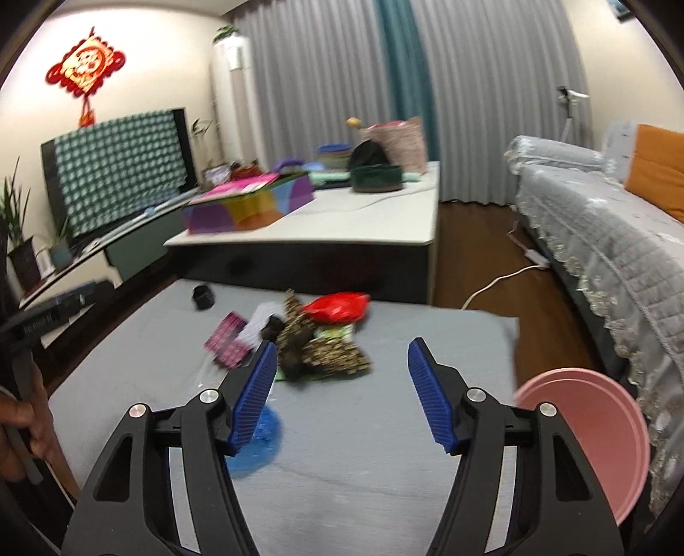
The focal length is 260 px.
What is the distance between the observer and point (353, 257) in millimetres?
372

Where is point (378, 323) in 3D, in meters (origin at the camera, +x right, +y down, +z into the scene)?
(0.050, 0.058, 0.351)

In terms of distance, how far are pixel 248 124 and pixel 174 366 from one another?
2.098 meters

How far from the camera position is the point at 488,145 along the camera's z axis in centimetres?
162.5

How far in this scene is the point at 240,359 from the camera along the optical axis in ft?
1.012

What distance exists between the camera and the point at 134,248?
1107 millimetres

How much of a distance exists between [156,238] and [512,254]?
193.2 cm

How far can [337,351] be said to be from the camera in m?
0.287

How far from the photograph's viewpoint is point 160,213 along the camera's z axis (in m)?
1.273

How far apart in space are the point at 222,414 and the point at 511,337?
1.328ft

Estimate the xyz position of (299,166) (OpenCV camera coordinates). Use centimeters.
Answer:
(-16.2, -43.6, 92.6)

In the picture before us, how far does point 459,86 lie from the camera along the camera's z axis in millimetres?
1463

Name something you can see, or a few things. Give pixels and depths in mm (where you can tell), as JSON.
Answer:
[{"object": "leopard wrapper", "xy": [324, 350], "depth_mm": 286}, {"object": "pink wrapper", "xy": [228, 342], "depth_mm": 314}, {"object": "red bag", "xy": [337, 307], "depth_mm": 338}, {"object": "pink bin", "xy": [599, 432]}]

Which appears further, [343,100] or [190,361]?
[343,100]

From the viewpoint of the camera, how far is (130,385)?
0.279m

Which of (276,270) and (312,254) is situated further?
(276,270)

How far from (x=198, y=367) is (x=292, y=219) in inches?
12.52

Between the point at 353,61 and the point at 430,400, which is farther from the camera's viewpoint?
the point at 353,61
